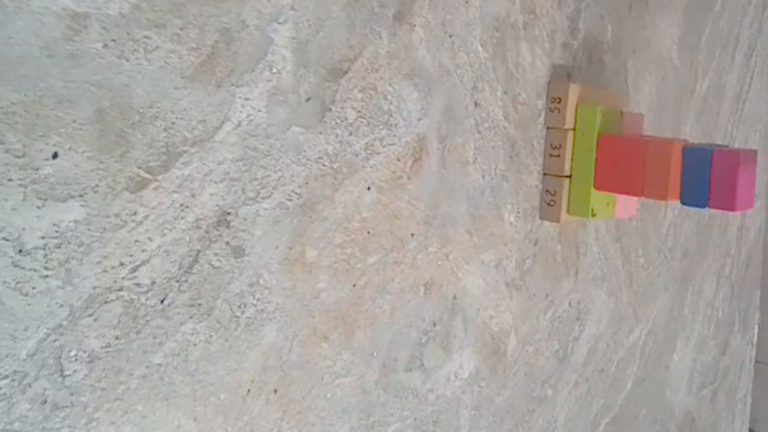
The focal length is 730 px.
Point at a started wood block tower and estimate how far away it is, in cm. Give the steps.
Location: (611, 165)
Edge pixels: (544, 148), (756, 157)
Span in pixels = sqrt((756 - 544)^2 + (157 - 148)^2) = 212 px
Real span: about 11.3 cm
Depth = focal length * real span / span in pixels = 730 * 11.3 / 212 = 38.9 cm
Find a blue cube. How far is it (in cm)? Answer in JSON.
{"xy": [692, 152], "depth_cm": 39.2}
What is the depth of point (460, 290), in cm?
37.4
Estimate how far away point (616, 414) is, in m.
0.53
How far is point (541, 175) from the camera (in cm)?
42.6
